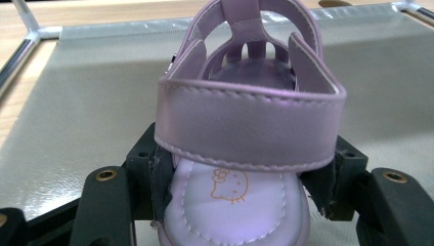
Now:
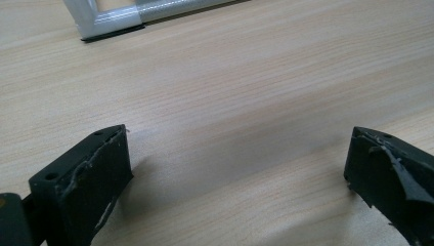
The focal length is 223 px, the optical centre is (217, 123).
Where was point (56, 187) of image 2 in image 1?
on the gripper
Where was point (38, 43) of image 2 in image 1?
out of view
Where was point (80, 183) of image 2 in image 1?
on the gripper
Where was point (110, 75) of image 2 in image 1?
out of view
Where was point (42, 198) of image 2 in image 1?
on the gripper
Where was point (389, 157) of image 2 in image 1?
on the gripper
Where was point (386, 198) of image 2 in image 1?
on the gripper
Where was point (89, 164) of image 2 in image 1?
on the gripper
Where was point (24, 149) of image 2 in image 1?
out of view
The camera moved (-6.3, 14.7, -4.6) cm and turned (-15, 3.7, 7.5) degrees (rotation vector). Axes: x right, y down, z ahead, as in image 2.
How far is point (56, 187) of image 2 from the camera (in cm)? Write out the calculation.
Same point in image 1: it moves with the camera, so can't triangulate
Depth: about 5.5 cm
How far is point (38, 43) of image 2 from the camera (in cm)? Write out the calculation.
Same point in image 1: out of view, so can't triangulate
Depth: about 13.6 cm
